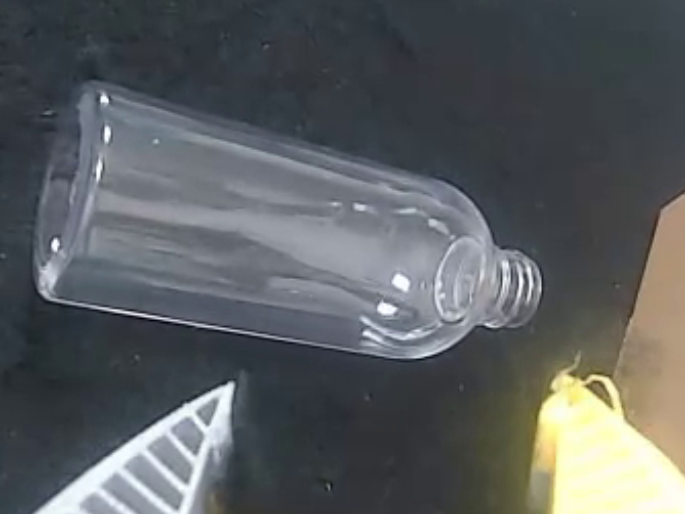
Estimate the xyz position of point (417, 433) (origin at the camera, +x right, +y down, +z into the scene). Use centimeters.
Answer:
(1.8, 4.2, 21.9)

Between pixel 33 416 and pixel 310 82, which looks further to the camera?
pixel 310 82

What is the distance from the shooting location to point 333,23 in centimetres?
26.6

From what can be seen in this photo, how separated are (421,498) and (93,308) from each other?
0.278ft

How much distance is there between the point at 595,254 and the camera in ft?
0.91

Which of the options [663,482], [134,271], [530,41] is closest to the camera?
[663,482]

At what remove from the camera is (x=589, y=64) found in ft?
1.05

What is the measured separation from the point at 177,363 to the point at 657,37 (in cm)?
24.3

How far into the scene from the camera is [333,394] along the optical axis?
211 millimetres

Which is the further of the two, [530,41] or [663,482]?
[530,41]

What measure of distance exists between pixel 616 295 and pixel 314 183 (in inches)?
4.88

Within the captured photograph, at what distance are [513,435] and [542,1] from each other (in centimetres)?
16.3

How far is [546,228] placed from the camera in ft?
0.89

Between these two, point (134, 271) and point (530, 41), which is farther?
point (530, 41)

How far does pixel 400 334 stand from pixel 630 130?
15.2cm

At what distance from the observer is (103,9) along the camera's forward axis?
22.7cm

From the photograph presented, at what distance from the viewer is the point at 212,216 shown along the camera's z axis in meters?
0.17

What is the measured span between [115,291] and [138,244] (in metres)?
0.01

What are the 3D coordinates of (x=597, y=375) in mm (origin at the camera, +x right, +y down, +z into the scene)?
(71, 33, 256)

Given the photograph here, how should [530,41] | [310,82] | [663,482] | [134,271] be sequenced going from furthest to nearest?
1. [530,41]
2. [310,82]
3. [134,271]
4. [663,482]

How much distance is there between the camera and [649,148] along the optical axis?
0.32 m

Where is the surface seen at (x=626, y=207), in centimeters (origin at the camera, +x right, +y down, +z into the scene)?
(9.0, -1.6, 29.5)

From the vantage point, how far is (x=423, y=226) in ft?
0.67
